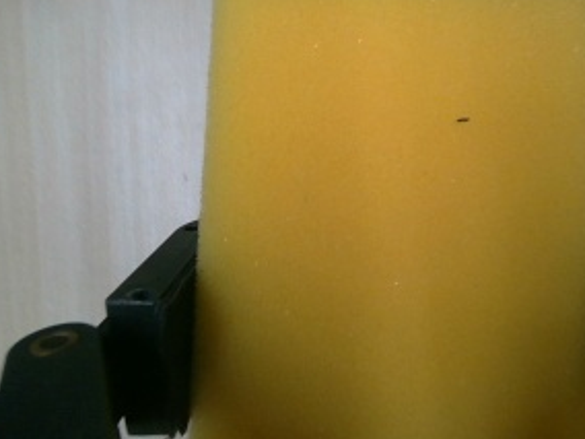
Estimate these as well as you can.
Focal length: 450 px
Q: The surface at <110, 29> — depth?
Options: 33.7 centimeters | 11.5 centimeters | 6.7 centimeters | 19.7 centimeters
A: 19.7 centimeters
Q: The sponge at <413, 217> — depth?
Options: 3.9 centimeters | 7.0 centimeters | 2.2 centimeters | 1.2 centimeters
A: 7.0 centimeters
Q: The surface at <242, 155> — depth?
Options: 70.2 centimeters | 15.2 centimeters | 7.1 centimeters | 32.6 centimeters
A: 7.1 centimeters
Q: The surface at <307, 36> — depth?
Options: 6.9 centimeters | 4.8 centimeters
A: 6.9 centimeters
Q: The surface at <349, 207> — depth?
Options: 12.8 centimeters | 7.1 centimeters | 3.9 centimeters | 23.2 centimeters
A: 7.1 centimeters
